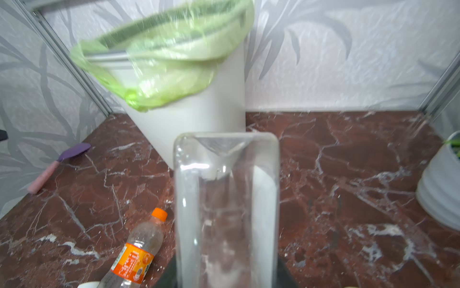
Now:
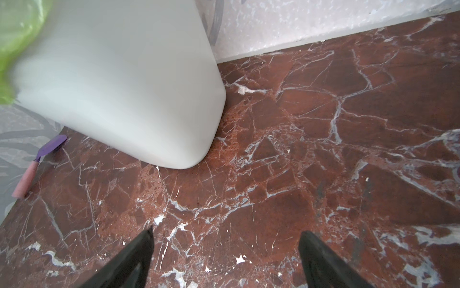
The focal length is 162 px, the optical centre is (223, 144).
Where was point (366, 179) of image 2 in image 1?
[338, 196]
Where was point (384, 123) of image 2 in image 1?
[347, 165]
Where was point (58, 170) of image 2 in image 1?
[80, 173]
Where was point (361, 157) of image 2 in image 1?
[335, 183]
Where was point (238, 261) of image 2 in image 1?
hidden
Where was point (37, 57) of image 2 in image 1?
[199, 94]
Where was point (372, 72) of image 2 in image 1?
[339, 135]
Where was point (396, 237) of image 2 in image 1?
[357, 230]
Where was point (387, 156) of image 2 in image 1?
[350, 184]
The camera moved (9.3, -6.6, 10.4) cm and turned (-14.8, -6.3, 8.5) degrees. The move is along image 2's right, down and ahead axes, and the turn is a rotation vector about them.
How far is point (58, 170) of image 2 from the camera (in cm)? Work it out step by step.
In image 1: (80, 173)
Lens distortion: small
Without the rotation = (80, 173) rotated by (14.8, 6.3, -8.5) degrees = (114, 148)
Disparity in x = 114 − 58 = 56 px
Pixels from centre = 114 − 223 = -109 px
Depth = (focal length × move right − pixels from centre × move ahead) / disparity = (162 × 9.3 − (-109) × 10.4) / 56 = (1506.6 − (-1133.6)) / 56 = 2640.2 / 56 = 47.1 cm
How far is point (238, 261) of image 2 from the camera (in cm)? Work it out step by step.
In image 1: hidden, so can't triangulate
Estimated depth ≈ 22.2 cm
